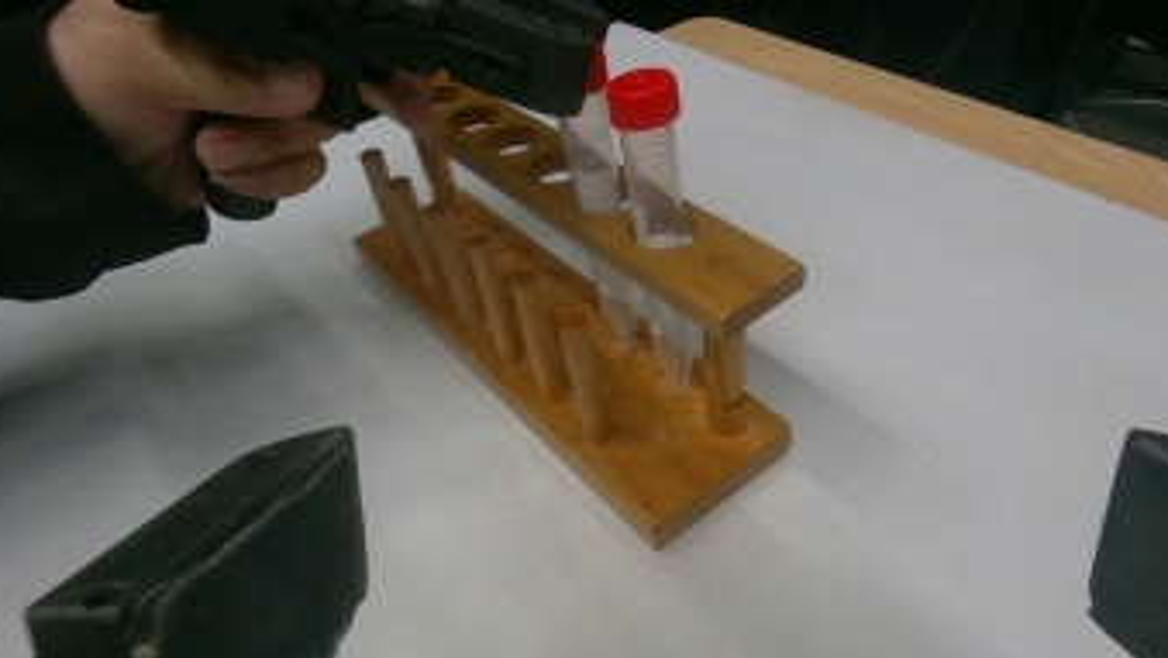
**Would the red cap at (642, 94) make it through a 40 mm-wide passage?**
Yes

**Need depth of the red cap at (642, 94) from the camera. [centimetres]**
In camera coordinates, the red cap at (642, 94) has a depth of 21.0 cm.

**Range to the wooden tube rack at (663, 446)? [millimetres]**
In this image, the depth of the wooden tube rack at (663, 446) is roughly 273 mm.

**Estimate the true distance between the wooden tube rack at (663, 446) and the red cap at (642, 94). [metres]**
Going straight from the wooden tube rack at (663, 446) to the red cap at (642, 94) covers 0.120 m.

